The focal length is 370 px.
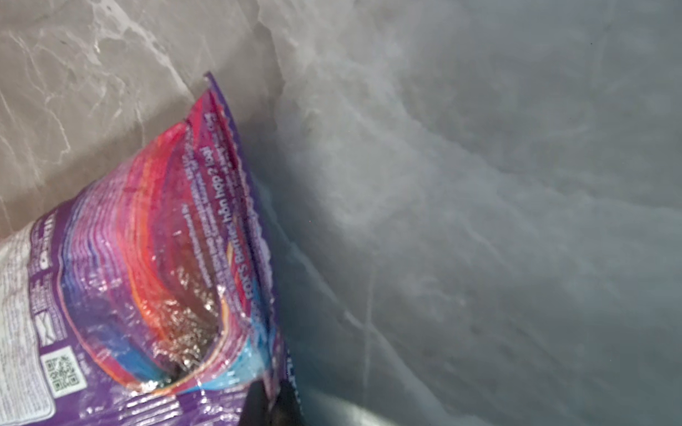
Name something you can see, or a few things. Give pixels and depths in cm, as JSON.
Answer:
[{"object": "shiny purple packet", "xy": [106, 325], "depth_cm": 9.6}]

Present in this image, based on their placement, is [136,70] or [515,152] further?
[136,70]

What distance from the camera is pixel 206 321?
0.298 ft

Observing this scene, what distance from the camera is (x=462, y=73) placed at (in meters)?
0.09

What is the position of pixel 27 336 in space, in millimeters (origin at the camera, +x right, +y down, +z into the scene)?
(-97, 36, 102)

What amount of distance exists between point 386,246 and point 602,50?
0.06m

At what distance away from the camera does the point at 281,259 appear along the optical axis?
4.09 inches

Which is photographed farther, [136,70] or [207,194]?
[136,70]

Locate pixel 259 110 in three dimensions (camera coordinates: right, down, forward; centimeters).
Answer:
(-2.3, -2.7, 10.0)

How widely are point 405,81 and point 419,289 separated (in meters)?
0.05

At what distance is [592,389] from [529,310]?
17 millimetres

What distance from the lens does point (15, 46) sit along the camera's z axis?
0.13 meters

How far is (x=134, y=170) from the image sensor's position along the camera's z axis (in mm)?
94

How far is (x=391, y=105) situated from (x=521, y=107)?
0.03m

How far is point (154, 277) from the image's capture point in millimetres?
91

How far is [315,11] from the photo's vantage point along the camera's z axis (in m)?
0.09

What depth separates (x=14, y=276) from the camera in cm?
10.3
